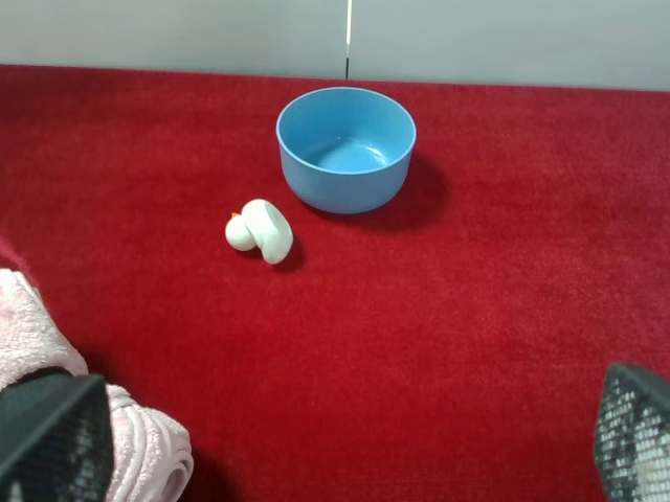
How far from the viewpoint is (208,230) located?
0.513 metres

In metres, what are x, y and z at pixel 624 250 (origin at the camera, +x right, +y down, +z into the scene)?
(0.230, -0.001, 0.516)

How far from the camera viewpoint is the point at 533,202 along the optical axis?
0.549 m

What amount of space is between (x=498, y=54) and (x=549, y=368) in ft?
1.220

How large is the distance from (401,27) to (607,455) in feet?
1.975

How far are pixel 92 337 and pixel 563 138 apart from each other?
449mm

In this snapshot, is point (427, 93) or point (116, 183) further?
point (427, 93)

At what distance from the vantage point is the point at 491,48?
67.0cm

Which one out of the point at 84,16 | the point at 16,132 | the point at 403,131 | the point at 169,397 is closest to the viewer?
the point at 169,397

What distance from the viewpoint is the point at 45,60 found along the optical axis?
0.675 meters

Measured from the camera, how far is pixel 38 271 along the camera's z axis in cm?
48.0

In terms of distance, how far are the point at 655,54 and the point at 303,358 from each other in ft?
1.694

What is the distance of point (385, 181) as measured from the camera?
501 mm

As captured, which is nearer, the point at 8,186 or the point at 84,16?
the point at 8,186

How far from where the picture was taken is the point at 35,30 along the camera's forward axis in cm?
65.1

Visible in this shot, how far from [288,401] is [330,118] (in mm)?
266

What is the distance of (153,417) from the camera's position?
337 millimetres

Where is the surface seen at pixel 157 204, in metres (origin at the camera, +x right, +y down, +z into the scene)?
(-0.149, -0.039, 0.530)

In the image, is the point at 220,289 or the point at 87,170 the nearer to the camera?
the point at 220,289

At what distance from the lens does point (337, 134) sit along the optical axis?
58.0cm

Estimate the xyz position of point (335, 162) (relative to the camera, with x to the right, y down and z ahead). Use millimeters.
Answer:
(-2, -79, 568)

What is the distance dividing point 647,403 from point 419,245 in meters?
0.414

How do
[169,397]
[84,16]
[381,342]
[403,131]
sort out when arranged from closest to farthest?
[169,397]
[381,342]
[403,131]
[84,16]
